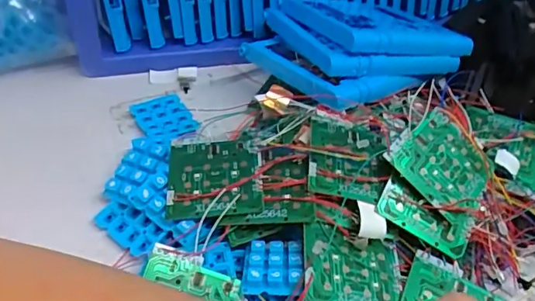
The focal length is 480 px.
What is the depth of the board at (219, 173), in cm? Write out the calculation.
Opposite edges: (167, 192), (262, 192)
Real span ≈ 7.4 cm
Apparent span = 262 - 167 = 95 px
Depth = focal length * real span / apparent span = 480 * 7.4 / 95 = 37.4 cm
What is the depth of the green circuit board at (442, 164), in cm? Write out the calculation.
Opposite edges: (403, 130), (478, 208)
Real span ≈ 8.3 cm
Apparent span = sqrt((478 - 403)^2 + (208 - 130)^2) = 108 px
Depth = focal length * real span / apparent span = 480 * 8.3 / 108 = 36.9 cm
